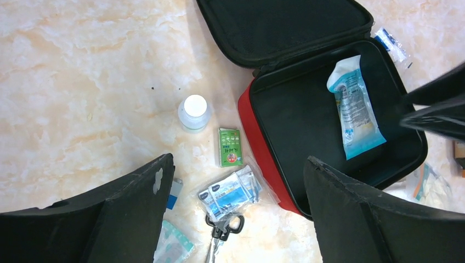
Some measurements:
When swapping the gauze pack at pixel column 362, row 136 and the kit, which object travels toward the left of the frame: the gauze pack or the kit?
the gauze pack
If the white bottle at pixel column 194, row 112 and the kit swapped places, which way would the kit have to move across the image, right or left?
left
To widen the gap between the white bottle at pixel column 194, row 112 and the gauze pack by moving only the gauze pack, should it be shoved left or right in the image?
right
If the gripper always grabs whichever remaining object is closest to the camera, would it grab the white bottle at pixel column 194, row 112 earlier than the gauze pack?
yes
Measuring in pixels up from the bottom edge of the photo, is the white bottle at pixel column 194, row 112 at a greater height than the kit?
no
